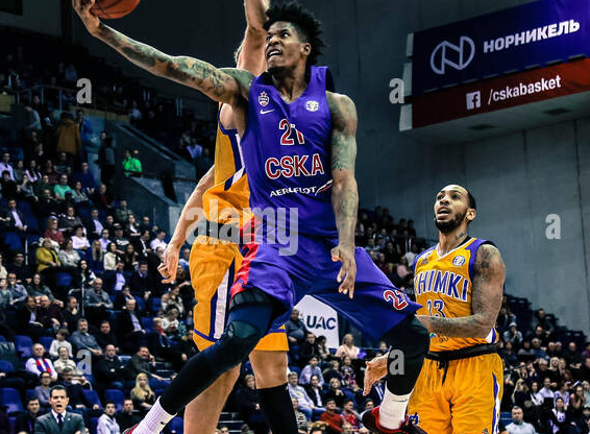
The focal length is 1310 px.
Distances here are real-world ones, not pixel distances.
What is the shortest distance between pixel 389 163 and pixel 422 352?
2754cm

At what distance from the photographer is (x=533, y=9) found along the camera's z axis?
97.0 ft

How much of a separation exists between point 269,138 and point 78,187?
18273 millimetres

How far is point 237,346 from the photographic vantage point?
17.1ft

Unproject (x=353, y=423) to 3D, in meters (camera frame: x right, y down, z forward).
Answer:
(0.83, 2.90, 18.36)

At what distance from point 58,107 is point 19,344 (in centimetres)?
1111

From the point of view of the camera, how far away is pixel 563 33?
2905cm

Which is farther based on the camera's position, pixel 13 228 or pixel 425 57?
pixel 425 57

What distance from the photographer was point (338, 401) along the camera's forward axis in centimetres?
1847

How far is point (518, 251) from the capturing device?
104 feet

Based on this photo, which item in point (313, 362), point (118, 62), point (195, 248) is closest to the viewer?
point (195, 248)

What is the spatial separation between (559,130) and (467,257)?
25275mm

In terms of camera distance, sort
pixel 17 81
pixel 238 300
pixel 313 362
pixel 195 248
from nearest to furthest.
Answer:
pixel 238 300 < pixel 195 248 < pixel 313 362 < pixel 17 81

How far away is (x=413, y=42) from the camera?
31.7 metres

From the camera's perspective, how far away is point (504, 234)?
1265 inches

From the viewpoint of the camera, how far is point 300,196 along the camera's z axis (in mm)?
5727

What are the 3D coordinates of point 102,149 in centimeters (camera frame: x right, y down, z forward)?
(-384, -134, 2608)

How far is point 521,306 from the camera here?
30221mm

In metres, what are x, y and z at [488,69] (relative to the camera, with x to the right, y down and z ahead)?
(4.38, -3.34, 30.14)

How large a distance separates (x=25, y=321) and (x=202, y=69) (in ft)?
42.0

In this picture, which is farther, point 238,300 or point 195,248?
point 195,248

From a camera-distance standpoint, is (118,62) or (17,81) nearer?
(17,81)

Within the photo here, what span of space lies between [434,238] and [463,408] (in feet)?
84.3
